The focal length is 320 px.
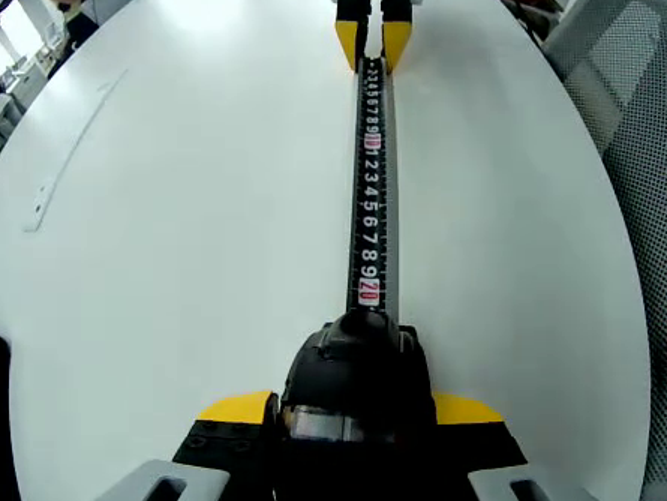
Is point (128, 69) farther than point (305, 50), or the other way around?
point (128, 69)

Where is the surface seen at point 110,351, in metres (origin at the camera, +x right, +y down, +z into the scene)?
(-0.173, 0.076, 0.189)

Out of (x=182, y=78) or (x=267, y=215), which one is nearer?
(x=267, y=215)

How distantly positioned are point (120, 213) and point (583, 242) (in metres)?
0.37

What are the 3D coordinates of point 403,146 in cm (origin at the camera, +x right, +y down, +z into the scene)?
(5.0, -7.5, 21.5)

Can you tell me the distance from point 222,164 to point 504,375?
247 millimetres

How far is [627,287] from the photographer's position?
5.78 inches

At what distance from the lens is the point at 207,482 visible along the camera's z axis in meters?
0.06

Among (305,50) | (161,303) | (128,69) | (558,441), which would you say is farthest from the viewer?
(128,69)

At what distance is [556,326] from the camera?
0.15 meters

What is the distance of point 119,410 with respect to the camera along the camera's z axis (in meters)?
0.17

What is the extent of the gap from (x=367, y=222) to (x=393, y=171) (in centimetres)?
4.3

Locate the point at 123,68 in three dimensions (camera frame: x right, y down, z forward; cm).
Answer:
(-37.9, -31.6, 39.9)

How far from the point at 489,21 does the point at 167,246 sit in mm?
422

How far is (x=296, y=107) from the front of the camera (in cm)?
25.0

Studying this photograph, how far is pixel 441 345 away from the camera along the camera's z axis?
16.1cm

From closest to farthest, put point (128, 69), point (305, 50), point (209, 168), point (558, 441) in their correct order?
point (558, 441)
point (209, 168)
point (305, 50)
point (128, 69)

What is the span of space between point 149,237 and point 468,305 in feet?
0.77

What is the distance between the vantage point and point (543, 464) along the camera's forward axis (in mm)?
121

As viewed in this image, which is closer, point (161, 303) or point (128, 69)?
point (161, 303)

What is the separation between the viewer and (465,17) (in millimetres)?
287

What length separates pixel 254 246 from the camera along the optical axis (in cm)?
20.2

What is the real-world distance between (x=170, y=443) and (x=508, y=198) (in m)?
0.28
